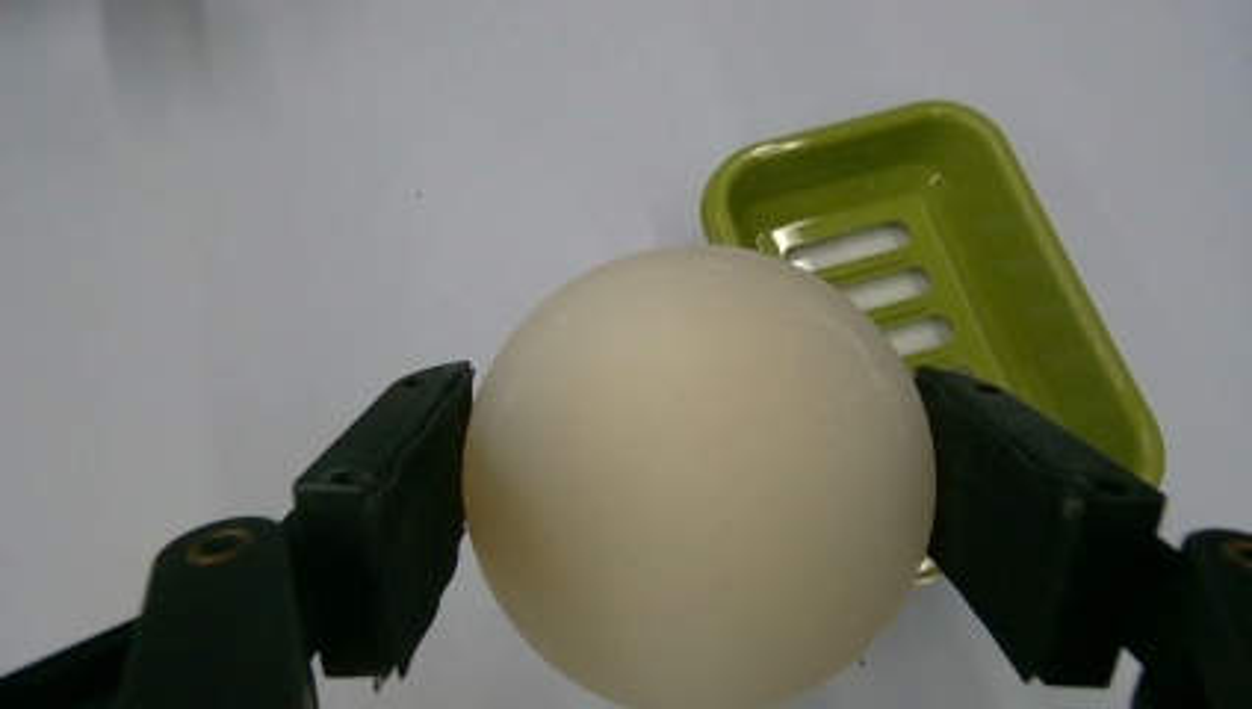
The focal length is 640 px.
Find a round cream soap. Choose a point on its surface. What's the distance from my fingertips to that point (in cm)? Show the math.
Where the fingertips would meet: at (675, 391), depth ≈ 11.2 cm
Round cream soap: at (701, 456), depth ≈ 7.8 cm
Ahead = object depth − fingertip depth = 7.8 − 11.2 = -3.4 cm
Right of the fingertips ≈ 0.0 cm
Down from the fingertips ≈ 0.6 cm
Distance = √(ahead² + right² + down²) = √((-3.4)² + 0.0² + 0.6²) = 3.5 cm
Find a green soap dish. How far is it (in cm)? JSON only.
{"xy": [884, 199], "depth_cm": 21.1}
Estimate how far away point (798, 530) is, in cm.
7.8
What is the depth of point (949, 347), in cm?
19.7
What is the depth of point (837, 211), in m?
0.211
